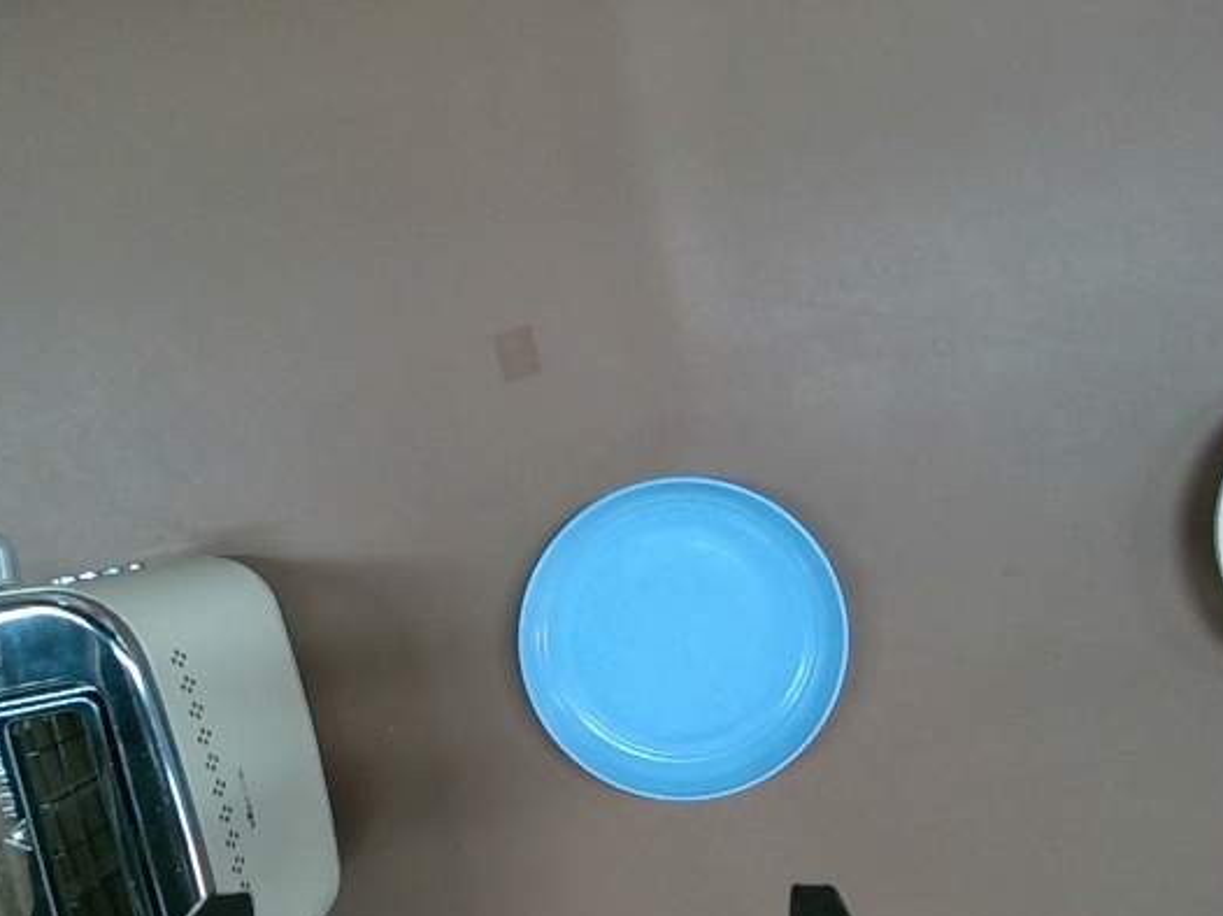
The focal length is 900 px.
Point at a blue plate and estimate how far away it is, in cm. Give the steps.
Pixel: (684, 610)
Edges: (519, 638), (847, 638)
Size in the image = 847 - 519 = 328 px
Actual size ≈ 19.8 cm
Distance from the camera = focal length × actual size / size in the image = 900 × 19.8 / 328 = 54.3 cm
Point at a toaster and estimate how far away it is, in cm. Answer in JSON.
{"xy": [131, 707], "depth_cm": 39.5}
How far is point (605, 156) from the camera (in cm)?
53.7
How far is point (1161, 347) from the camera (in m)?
0.539
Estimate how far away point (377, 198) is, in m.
0.544
